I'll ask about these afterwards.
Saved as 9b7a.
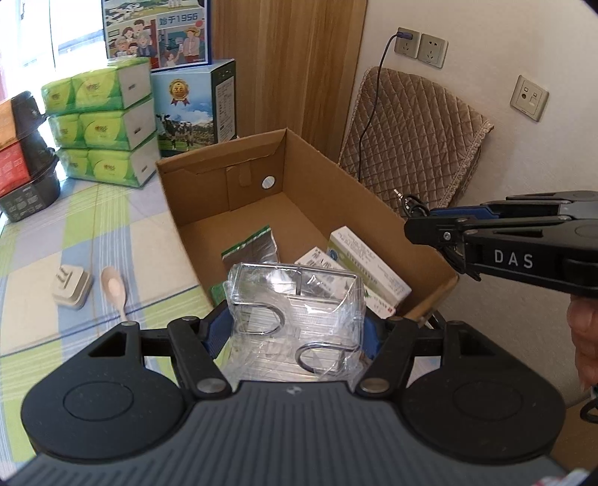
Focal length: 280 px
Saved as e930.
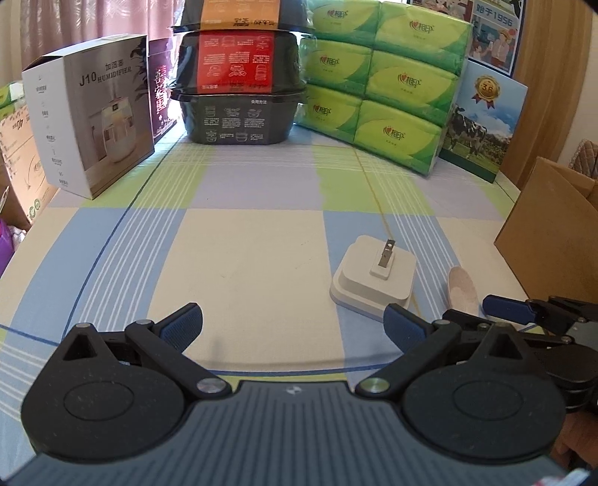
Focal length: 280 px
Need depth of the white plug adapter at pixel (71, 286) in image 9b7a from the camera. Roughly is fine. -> 30cm
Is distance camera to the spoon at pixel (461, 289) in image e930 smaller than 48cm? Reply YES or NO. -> YES
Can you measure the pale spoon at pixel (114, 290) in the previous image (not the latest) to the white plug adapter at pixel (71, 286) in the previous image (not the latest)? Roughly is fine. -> 7cm
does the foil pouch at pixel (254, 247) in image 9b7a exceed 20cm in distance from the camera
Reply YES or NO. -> YES
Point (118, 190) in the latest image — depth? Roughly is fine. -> 30cm
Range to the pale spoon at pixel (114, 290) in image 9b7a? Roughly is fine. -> 33cm
